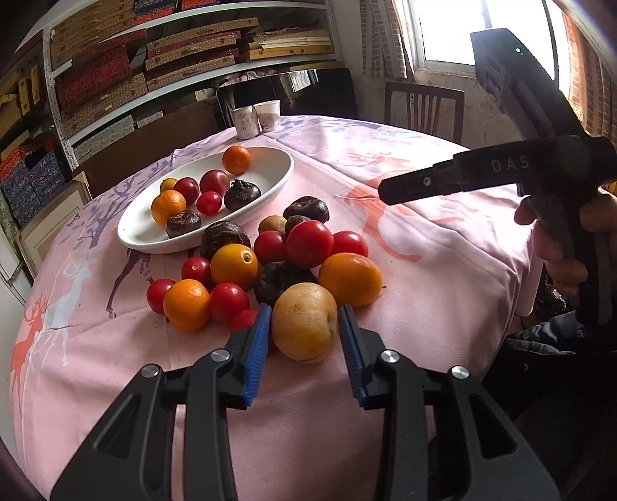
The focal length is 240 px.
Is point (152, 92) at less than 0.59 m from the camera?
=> nope
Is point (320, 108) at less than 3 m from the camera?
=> yep
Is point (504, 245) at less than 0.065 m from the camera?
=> nope
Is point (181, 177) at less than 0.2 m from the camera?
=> nope
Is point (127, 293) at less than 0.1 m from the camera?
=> nope
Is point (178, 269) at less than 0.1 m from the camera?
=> nope
